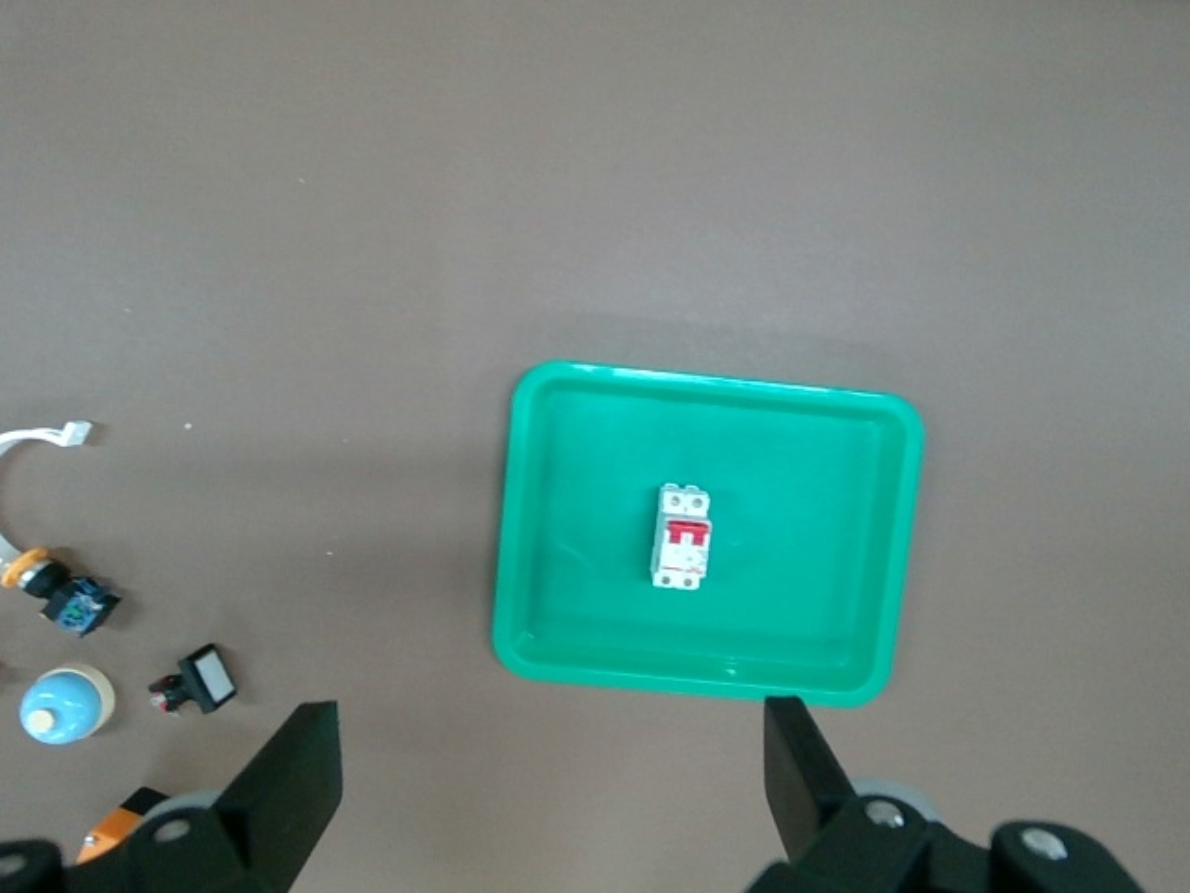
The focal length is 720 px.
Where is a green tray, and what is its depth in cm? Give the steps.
Location: (807, 469)
Edge pixels: (505, 516), (907, 555)
Apparent size = √((907 - 505)² + (555 - 516)²) = 404 px
Real size ≈ 32.9 cm
Distance from the camera = focal length · real size / apparent size = 720 · 32.9 / 404 = 58.6 cm
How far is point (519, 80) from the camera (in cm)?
57.1
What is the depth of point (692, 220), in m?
0.582
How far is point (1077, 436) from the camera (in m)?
0.599
